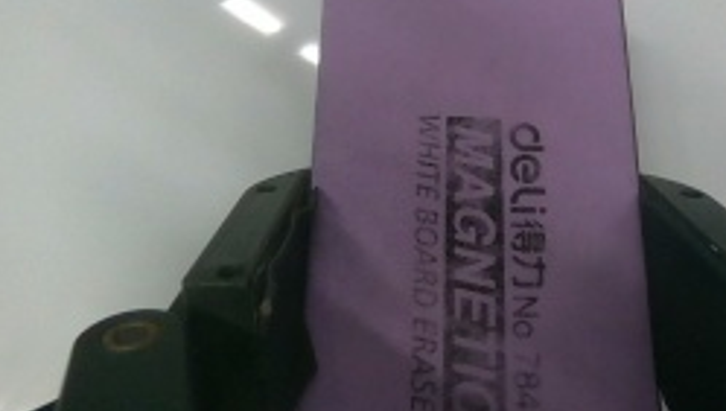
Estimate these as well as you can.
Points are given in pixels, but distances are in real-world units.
The point at (535, 132) and the point at (567, 330) are 2.7 centimetres apart.
The point at (686, 336) and the purple whiteboard eraser at (476, 260) are 2.7 centimetres apart.
The point at (441, 292) and the point at (1, 13) are 12.0 centimetres apart.
The point at (680, 252) and the point at (10, 45) are 13.8 centimetres apart.
From where the picture was taken, the purple whiteboard eraser at (476, 260) is about 8.4 centimetres away.
The depth of the point at (10, 45) is 14.0 centimetres.
Looking through the camera, the point at (686, 336) is about 7.4 centimetres away.
Of the point at (535, 132) and the point at (1, 13), the more distant from the viewpoint is the point at (1, 13).
